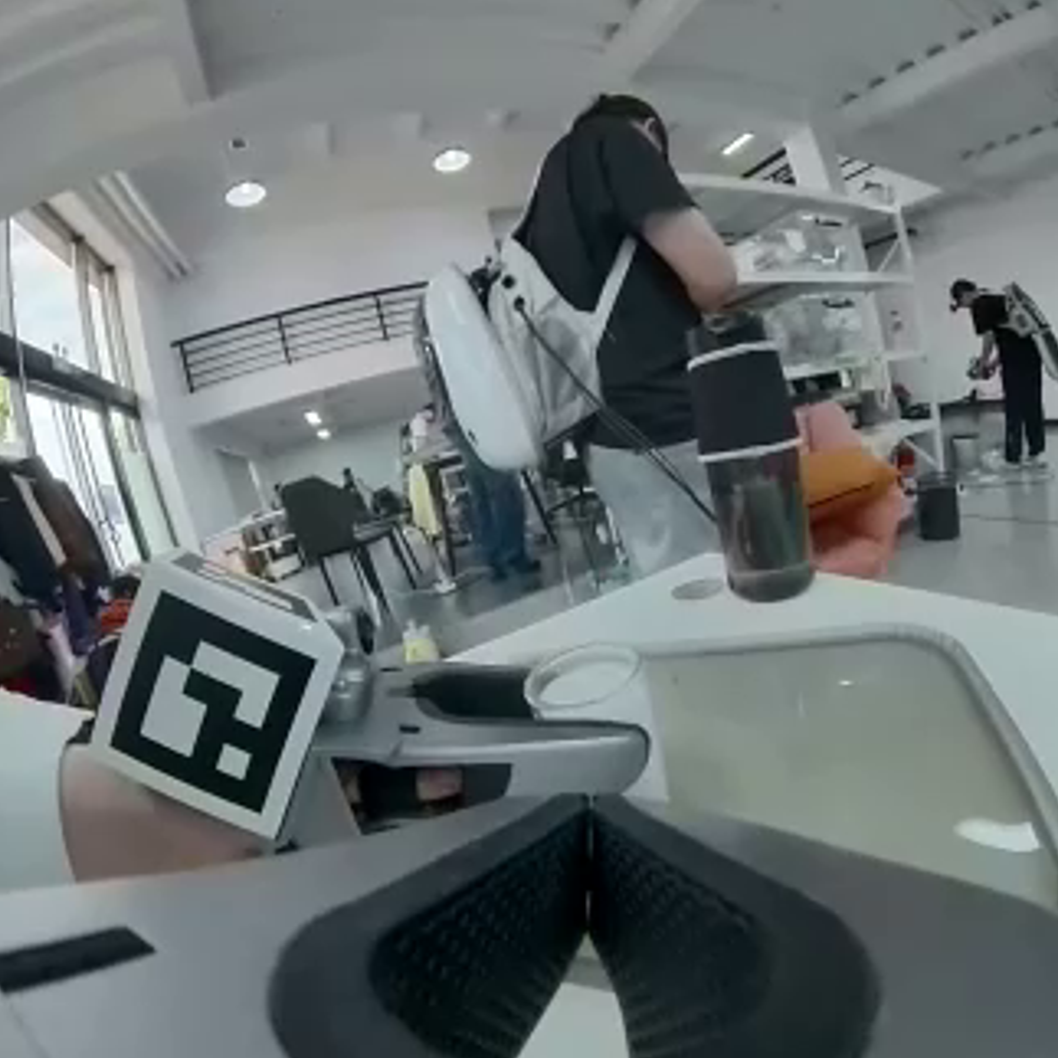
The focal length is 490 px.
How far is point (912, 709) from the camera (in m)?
0.243
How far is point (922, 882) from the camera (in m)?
0.062
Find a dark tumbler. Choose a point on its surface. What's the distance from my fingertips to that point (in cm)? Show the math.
Where the fingertips would meet: at (566, 789), depth ≈ 10.7 cm
Dark tumbler: at (755, 479), depth ≈ 40.6 cm
Ahead = object depth - fingertip depth = 40.6 - 10.7 = 29.9 cm
Right of the fingertips ≈ 14.1 cm
Down from the fingertips ≈ -11.8 cm
Straight-line distance = √(ahead² + right² + down²) = √(29.9² + 14.1² + (-11.8)²) = 35.1 cm
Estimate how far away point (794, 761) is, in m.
0.237
